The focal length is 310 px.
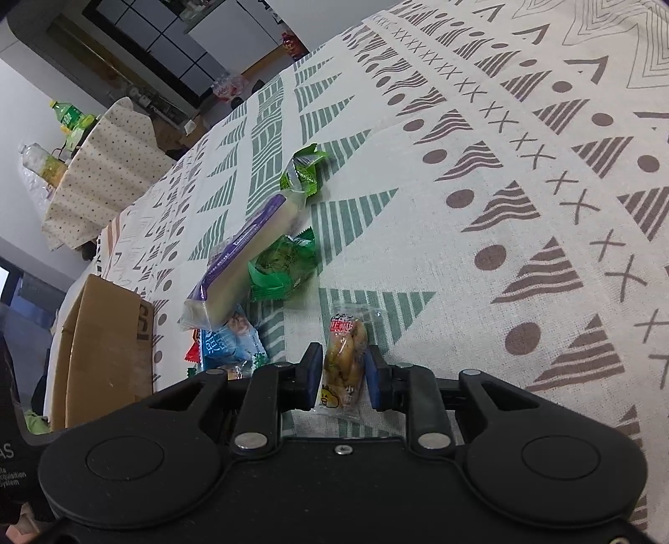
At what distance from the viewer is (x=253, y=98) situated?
0.493 metres

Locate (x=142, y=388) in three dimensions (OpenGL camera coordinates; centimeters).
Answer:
(-20.4, -11.6, -25.5)

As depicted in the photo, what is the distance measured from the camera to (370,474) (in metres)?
0.048

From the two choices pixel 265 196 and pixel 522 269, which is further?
pixel 265 196

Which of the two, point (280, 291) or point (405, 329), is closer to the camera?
point (405, 329)

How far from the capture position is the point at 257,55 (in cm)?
205.7

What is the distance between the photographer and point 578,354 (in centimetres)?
10.0

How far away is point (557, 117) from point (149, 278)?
501mm

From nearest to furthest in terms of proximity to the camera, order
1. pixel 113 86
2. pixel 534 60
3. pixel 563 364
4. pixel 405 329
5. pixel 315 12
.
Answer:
pixel 563 364
pixel 405 329
pixel 534 60
pixel 315 12
pixel 113 86

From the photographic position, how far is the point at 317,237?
22.7cm

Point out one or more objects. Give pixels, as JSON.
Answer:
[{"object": "small clear yellow snack pack", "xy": [343, 368]}]

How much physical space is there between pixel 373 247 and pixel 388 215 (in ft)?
0.083

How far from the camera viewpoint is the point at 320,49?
42.8 centimetres

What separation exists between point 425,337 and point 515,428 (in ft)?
0.310

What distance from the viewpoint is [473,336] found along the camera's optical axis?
0.442 ft

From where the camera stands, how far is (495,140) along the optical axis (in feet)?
0.578

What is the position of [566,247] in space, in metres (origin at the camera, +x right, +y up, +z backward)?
(0.109, 0.014, -0.123)

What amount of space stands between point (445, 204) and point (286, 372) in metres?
0.136
